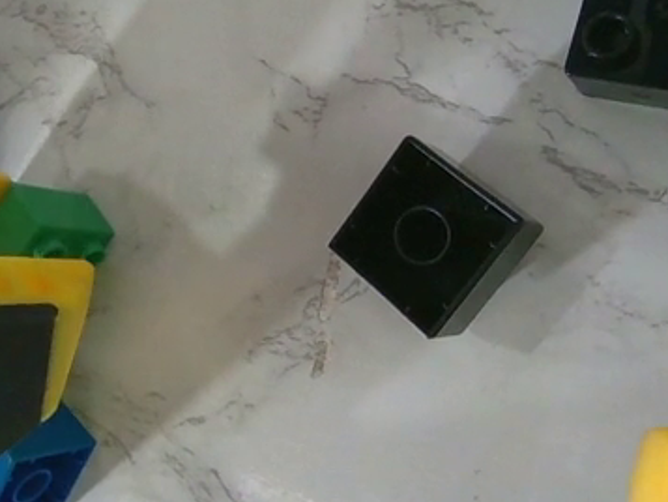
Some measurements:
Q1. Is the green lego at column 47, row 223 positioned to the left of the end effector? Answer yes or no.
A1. Yes.

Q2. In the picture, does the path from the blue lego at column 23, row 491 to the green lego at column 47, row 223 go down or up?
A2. Up.

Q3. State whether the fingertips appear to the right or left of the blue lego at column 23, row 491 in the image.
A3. Right.

